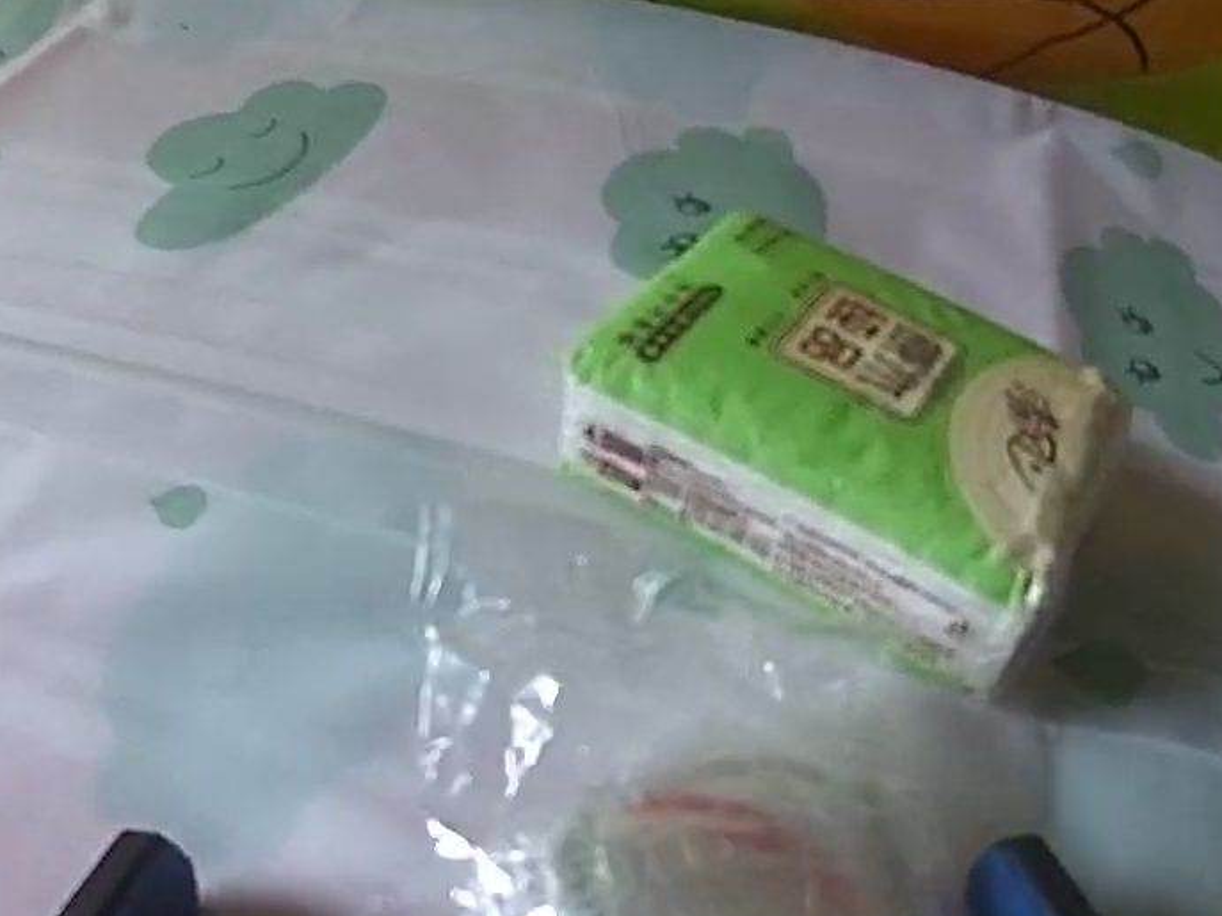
Input: From this view, does the green tissue pack at x=844, y=447 appear wider than 10 cm? Write 1 for yes and 0 for no.
Output: 0
Input: Give the horizontal direction the green tissue pack at x=844, y=447 has to move in to be centred in the image.
Output: left
